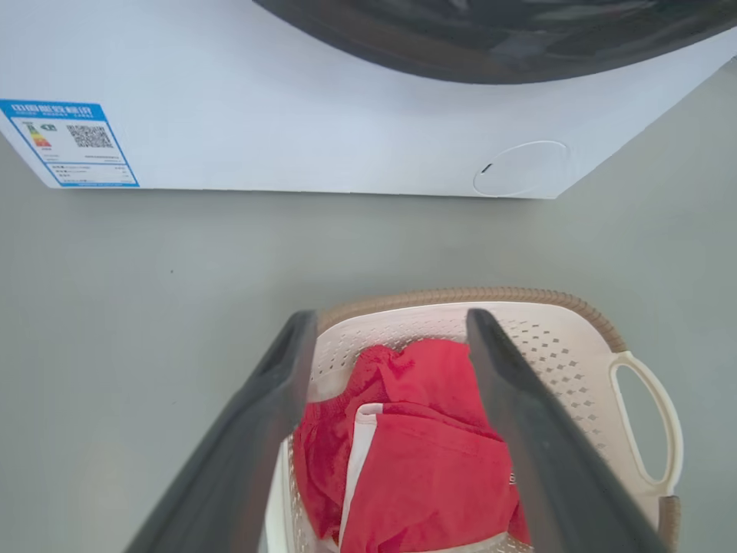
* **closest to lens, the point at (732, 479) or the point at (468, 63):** The point at (468, 63)
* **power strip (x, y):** Not in the image
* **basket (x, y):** (561, 345)
